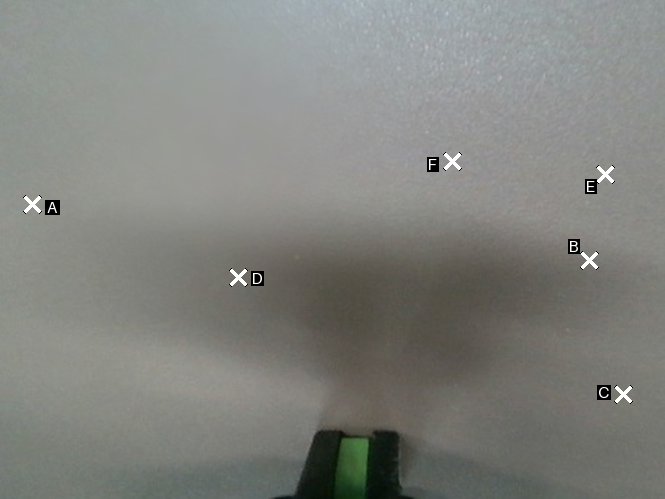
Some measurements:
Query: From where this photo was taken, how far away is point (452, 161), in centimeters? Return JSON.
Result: {"value_cm": 14.1}
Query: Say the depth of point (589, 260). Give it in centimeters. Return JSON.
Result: {"value_cm": 14.2}
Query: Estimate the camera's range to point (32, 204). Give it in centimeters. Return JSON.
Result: {"value_cm": 15.4}
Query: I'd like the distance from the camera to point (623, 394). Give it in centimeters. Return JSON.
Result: {"value_cm": 14.9}
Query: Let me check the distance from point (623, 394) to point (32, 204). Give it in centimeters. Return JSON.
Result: {"value_cm": 16.6}
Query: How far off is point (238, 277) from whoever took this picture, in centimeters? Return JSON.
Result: {"value_cm": 15.3}
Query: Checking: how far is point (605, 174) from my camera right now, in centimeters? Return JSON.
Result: {"value_cm": 13.8}
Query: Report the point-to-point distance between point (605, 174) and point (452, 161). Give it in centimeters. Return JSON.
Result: {"value_cm": 3.9}
